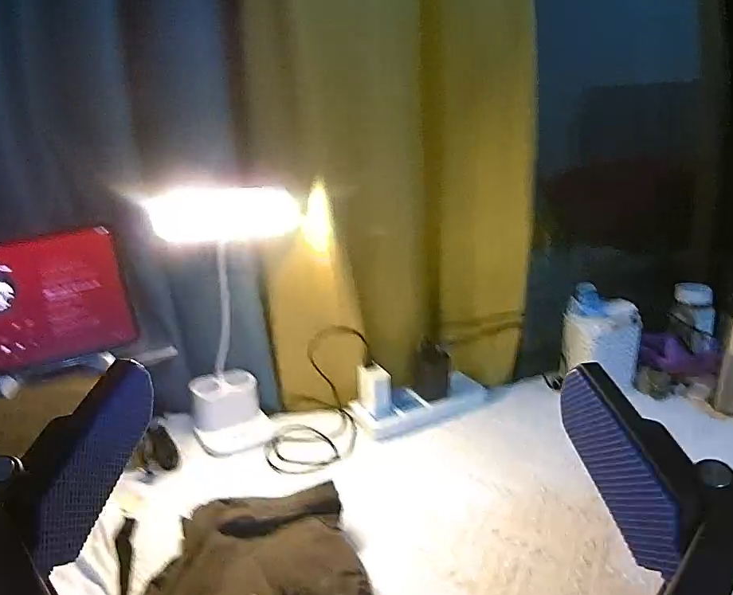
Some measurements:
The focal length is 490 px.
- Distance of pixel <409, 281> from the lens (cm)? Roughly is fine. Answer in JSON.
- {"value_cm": 67}
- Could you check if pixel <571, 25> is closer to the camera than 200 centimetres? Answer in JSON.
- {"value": true}
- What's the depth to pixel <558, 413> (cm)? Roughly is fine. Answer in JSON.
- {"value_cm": 67}
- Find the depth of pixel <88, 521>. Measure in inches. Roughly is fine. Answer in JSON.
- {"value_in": 3}
